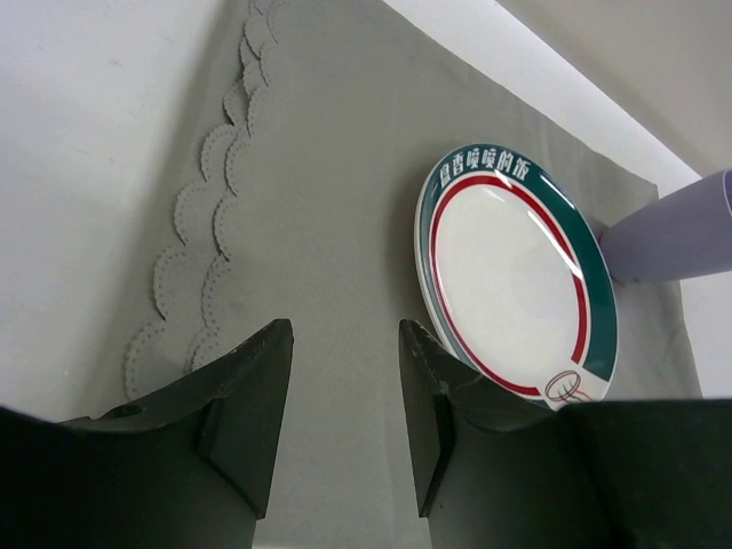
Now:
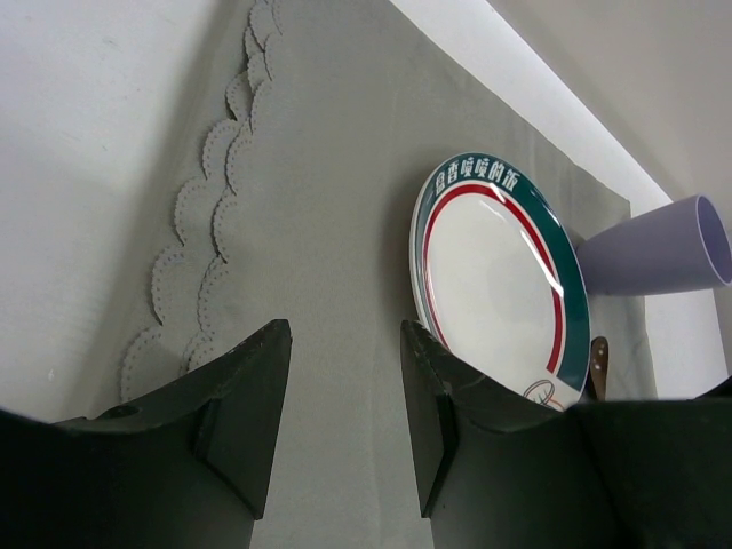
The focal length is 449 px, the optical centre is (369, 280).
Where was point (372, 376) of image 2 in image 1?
[382, 370]
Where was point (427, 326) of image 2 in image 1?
[436, 321]
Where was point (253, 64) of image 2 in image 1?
[248, 72]
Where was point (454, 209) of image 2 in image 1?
[462, 202]
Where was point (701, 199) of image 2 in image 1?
[728, 174]
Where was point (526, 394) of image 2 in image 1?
[549, 385]
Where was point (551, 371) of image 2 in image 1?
[577, 361]
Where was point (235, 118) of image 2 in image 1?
[232, 123]
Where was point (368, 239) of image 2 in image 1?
[373, 234]
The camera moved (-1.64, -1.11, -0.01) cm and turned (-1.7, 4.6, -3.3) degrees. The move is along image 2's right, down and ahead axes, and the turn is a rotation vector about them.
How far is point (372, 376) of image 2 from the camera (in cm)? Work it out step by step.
In image 1: (382, 370)
Lens distortion: small
Corrected for the turn = (382, 370) rotated by (1.7, -4.6, 3.3) degrees = (341, 356)
Parallax in x = 341 − 372 = -31 px
Pixels from centre = 341 − 369 = -28 px
Depth = (focal length × move right − pixels from centre × move ahead) / parallax = (449 × (-1.64) − (-28) × (-0.01)) / (-31) = (-736.36 − 0.28) / (-31) = -736.64 / (-31) = 23.8 cm
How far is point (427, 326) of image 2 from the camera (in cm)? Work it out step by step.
In image 1: (436, 321)
Lens distortion: small
Corrected for the turn = (436, 321) rotated by (1.7, -4.6, 3.3) degrees = (397, 310)
Parallax in x = 397 − 427 = -30 px
Pixels from centre = 397 − 369 = 28 px
Depth = (focal length × move right − pixels from centre × move ahead) / parallax = (449 × (-1.64) − 28 × (-0.01)) / (-30) = (-736.36 − (-0.28)) / (-30) = -736.08 / (-30) = 24.5 cm
